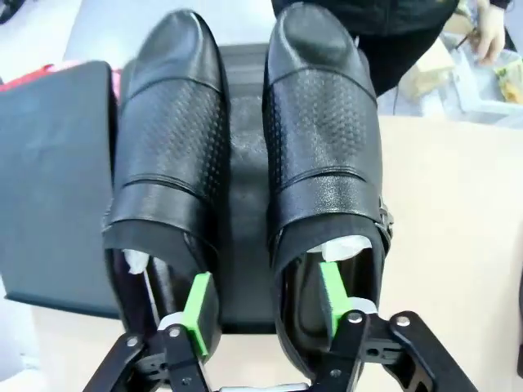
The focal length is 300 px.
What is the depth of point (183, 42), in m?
0.184
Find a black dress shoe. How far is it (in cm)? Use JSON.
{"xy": [320, 109], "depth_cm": 17.1}
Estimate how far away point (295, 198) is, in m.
0.157
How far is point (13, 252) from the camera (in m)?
0.262
